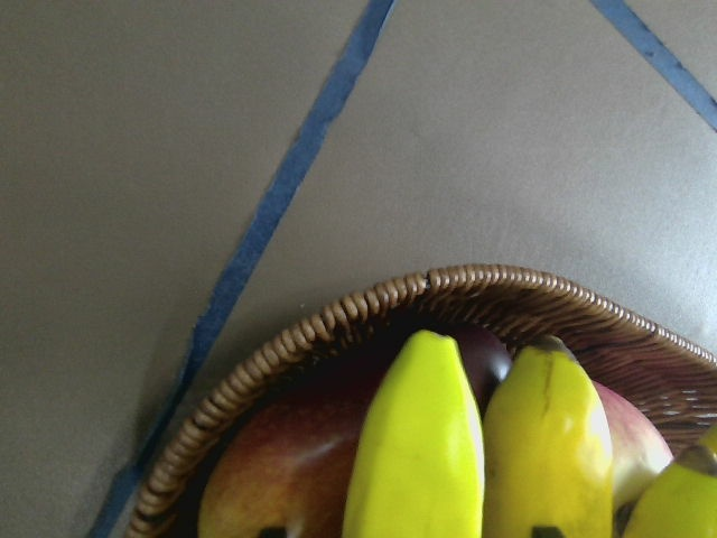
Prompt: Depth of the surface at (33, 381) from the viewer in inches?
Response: 7

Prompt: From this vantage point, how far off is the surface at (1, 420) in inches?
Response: 7

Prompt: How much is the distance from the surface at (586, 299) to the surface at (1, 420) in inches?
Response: 8

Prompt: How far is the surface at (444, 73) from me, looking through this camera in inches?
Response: 8

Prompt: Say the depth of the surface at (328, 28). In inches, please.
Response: 7

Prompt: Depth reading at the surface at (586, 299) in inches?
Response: 7

